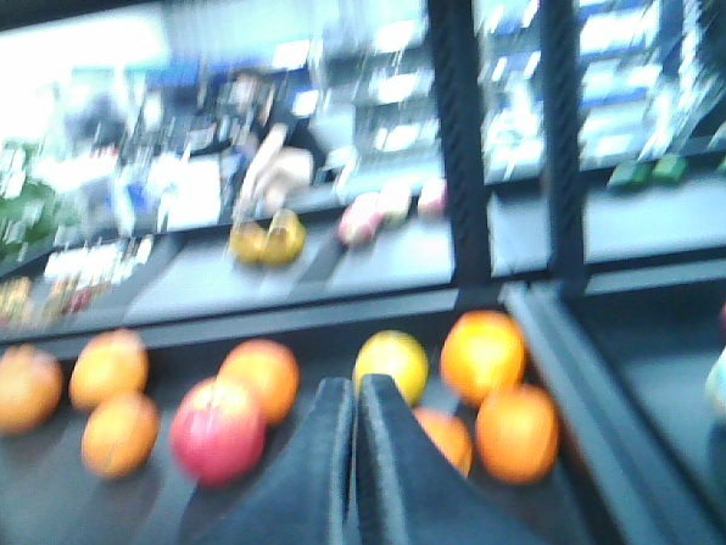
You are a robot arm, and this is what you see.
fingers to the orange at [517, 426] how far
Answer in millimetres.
446

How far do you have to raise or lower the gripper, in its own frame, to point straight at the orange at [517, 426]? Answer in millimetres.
down: 252

